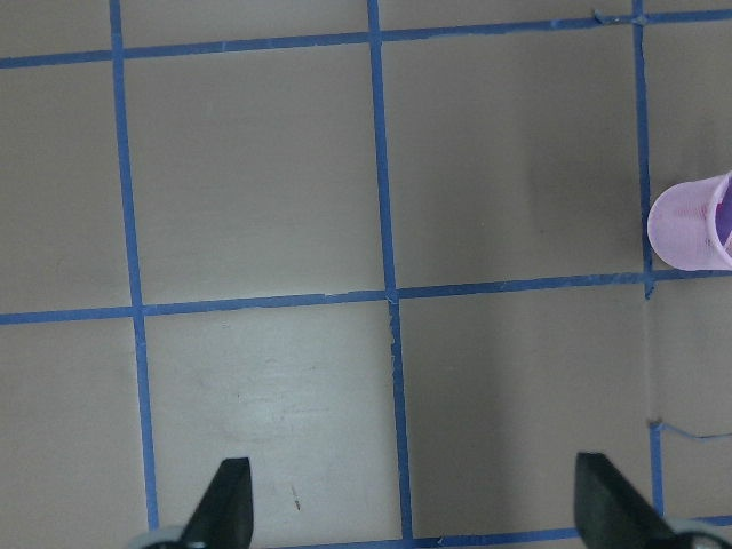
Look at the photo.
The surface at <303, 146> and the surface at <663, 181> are 0.34 m apart.
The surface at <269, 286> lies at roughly 0.50 m from the camera.
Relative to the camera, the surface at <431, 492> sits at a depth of 0.51 m.
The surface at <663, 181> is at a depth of 0.50 m.
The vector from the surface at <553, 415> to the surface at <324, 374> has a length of 0.22 m.
